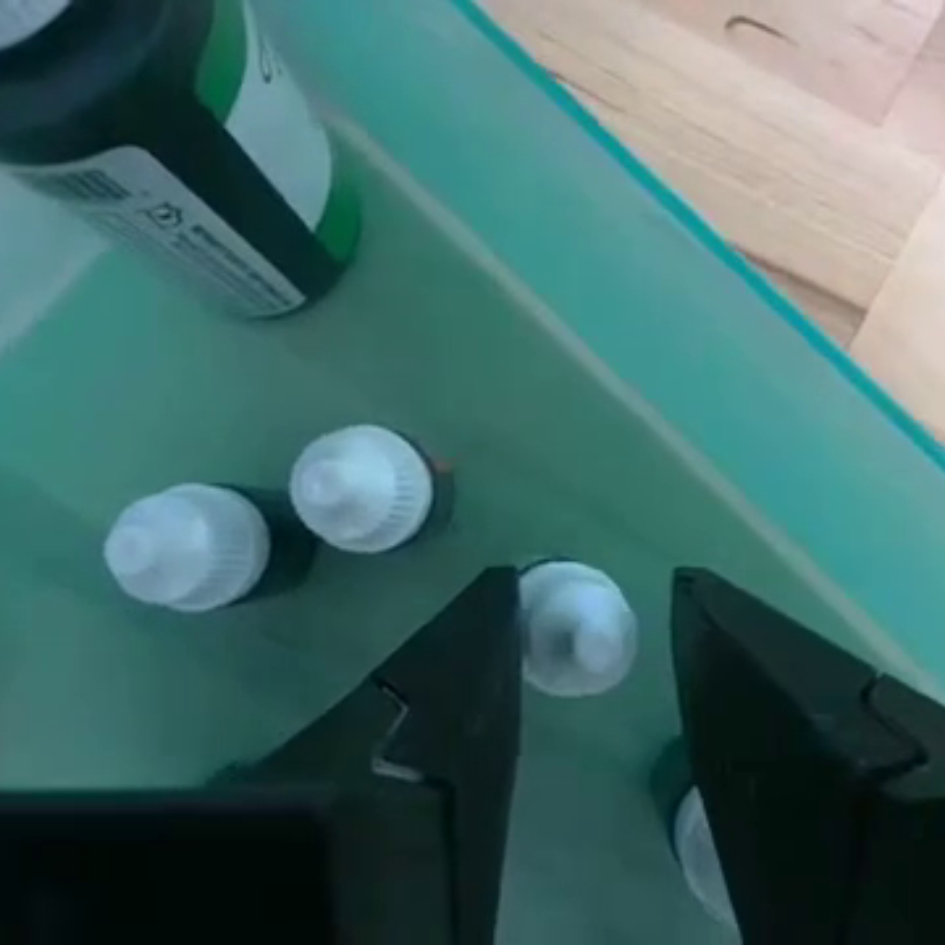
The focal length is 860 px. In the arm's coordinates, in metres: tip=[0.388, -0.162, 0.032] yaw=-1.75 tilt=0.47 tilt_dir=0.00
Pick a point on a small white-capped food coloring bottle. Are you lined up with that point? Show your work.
Small white-capped food coloring bottle: pixel (576, 626)
Going straight down, the gripper lands at: (615, 615)
Gap right in the image ≈ -0.005 m
Gap up in the image ≈ -0.001 m
Image right, in the arm's axes = (cos(yaw), sin(yaw)) = (cos(-1.75), sin(-1.75)) = (-0.178, -0.984)
Image up, in the arm's axes = (-sin(yaw), cos(yaw)) = (0.984, -0.178)
Move = gap right × image right + gap up × image up = -0.005 × (-0.178, -0.984) + (-0.001) × (0.984, -0.178) = (0.000, 0.005) m
New position = tip + move = (0.388, -0.162) + (0.000, 0.005) = (0.388, -0.157) m
Length of the move = √(0.000² + 0.005²) = 0.005 m
Lined up (within 0.02 m)? 0.005 < 0.02, so yes
